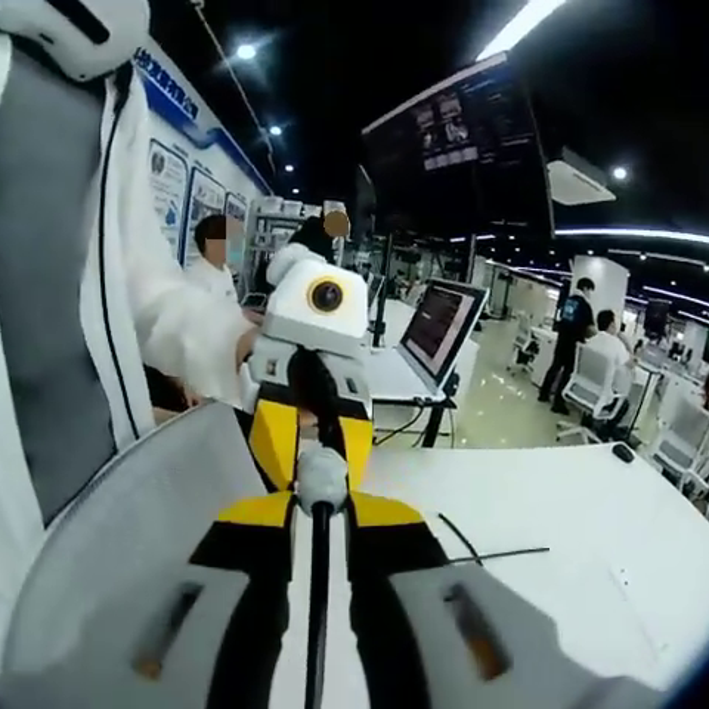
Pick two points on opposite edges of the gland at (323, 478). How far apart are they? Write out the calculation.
Actual span ~ 2.0 cm
Edge pixels: (297, 477), (346, 480)
Span in the image = sqrt((346 - 297)**2 + (480 - 477)**2) = 49 px
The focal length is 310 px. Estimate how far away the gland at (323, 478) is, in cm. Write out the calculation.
Depth = focal length * actual span / span in the image = 310 * 2.0 / 49 = 12.7 cm
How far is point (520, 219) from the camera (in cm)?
43.5
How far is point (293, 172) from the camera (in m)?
4.362
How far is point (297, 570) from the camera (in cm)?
35.0
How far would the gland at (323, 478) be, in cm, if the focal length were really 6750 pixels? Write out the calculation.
Depth = focal length * actual span / span in the image = 6750 * 2.0 / 49 = 275.5 cm
